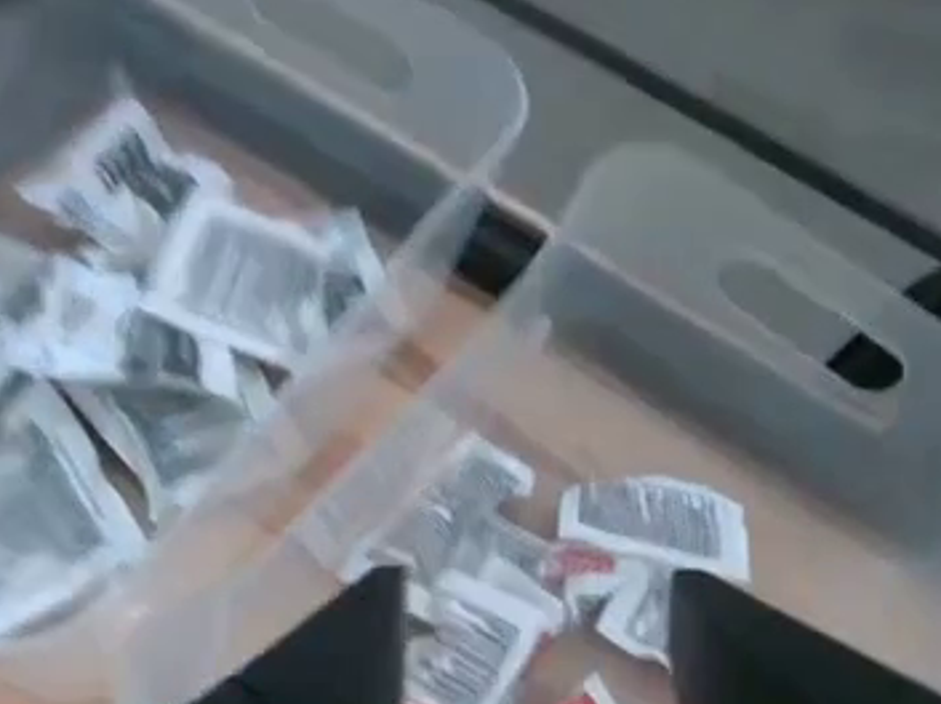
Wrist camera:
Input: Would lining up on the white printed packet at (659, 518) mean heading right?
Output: Yes
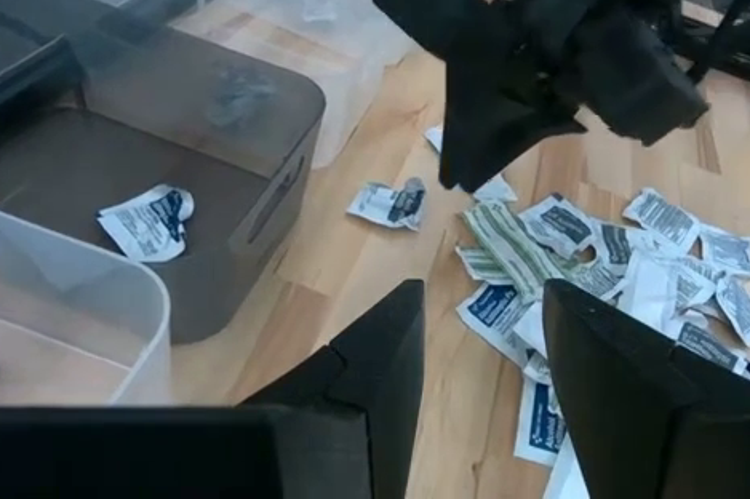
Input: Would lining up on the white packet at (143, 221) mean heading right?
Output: No
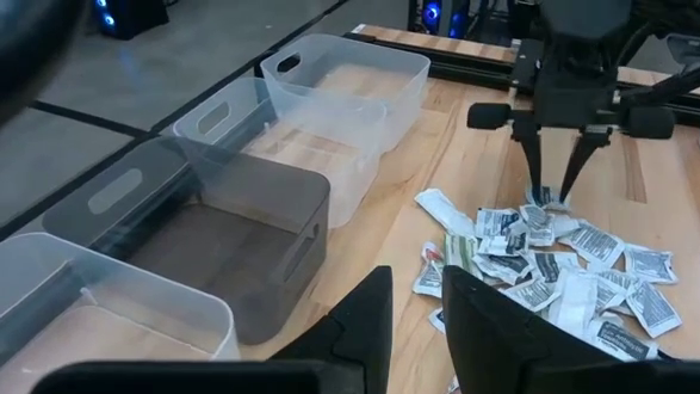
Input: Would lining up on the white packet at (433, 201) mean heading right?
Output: Yes
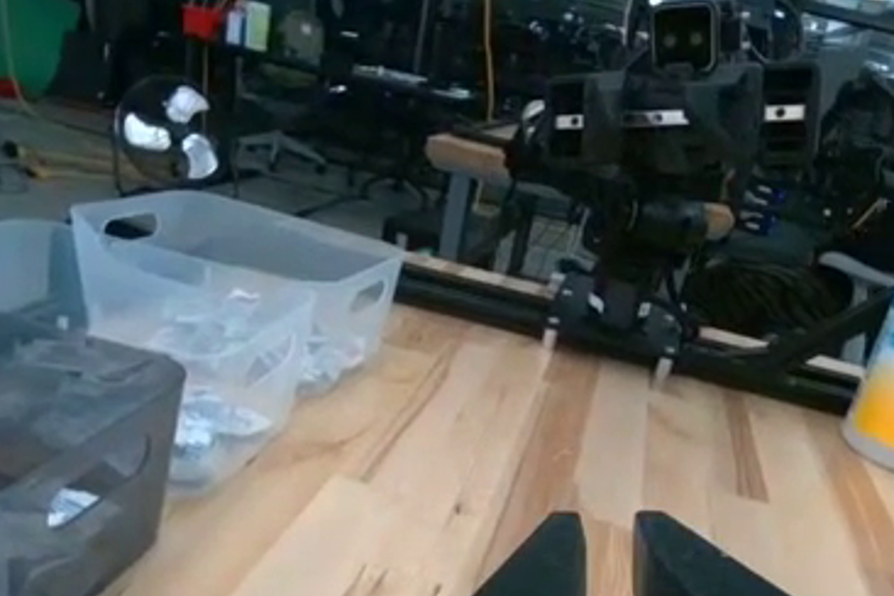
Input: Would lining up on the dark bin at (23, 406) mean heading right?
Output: No
